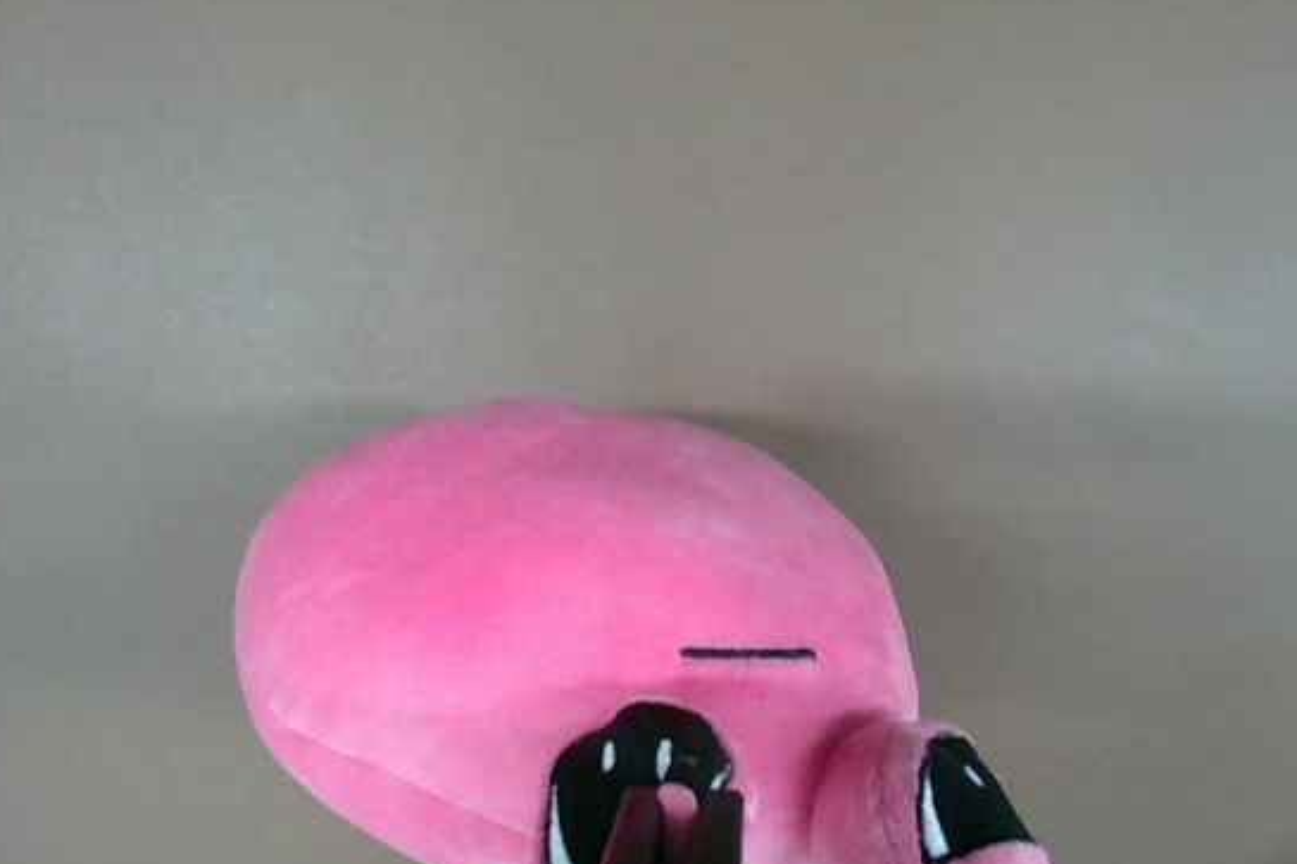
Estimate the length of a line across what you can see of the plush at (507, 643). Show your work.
Real size: about 16.0 cm
Edges: (235, 605), (916, 702)
Apparent size = sqrt((916 - 235)^2 + (702 - 605)^2) = 688 px
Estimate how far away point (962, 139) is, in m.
0.371
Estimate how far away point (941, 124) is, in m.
0.369
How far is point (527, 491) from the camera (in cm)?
21.4
